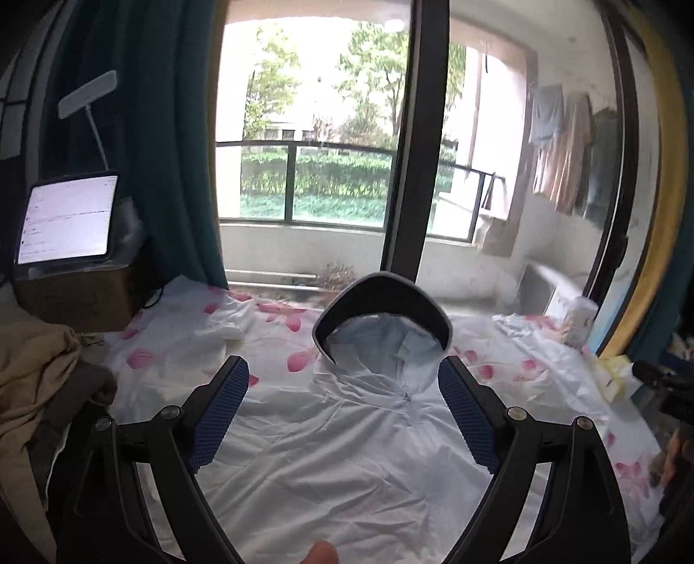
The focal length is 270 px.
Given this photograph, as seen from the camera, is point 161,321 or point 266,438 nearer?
point 266,438

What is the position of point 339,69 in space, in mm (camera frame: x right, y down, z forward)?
(-19, -1306, 1240)

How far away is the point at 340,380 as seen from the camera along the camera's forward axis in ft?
1.119

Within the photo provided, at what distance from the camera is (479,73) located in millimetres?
1427

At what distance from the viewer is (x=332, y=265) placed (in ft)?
6.202

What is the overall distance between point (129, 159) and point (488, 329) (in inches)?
30.82

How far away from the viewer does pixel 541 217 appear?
5.760 ft

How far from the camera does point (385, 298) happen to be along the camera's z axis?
1.563ft

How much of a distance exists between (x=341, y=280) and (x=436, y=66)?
57.08 inches

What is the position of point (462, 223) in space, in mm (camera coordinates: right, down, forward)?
(983, -508, 2021)

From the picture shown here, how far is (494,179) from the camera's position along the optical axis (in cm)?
184.0

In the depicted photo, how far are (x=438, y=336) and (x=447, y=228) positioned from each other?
184.2 centimetres

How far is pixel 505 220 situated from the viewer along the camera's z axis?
179.2 centimetres

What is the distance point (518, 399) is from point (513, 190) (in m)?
1.956

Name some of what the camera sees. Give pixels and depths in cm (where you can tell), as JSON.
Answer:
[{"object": "lit tablet", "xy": [67, 219]}, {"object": "stiff dark brim", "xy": [382, 295], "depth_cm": 47.2}]

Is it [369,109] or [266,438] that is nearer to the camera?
[266,438]

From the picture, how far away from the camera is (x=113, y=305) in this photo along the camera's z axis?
33.1 cm

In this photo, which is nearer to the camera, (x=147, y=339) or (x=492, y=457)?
(x=492, y=457)
